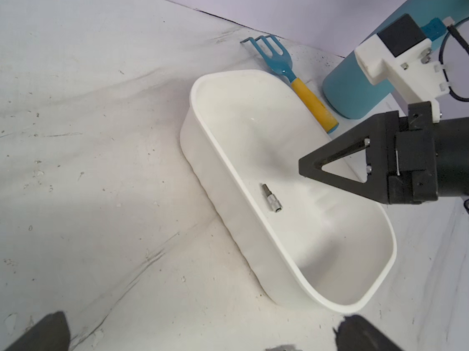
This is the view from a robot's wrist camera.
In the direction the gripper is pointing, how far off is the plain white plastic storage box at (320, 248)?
19.3 cm along the approach axis.
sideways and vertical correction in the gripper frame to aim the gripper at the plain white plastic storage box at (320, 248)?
It's 13.3 cm to the right and 13.7 cm down in the gripper's frame.
